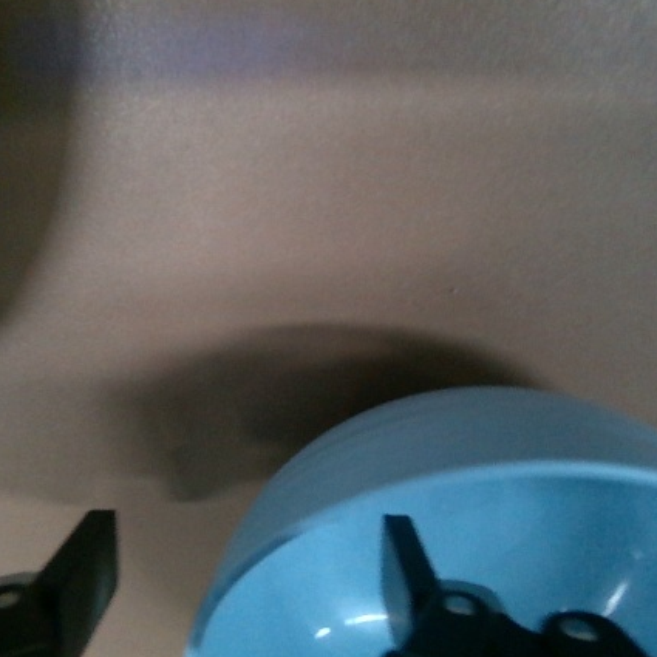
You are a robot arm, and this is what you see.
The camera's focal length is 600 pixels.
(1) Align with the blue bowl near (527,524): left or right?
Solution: right
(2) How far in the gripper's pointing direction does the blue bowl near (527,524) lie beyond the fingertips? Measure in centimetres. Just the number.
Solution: 0.5
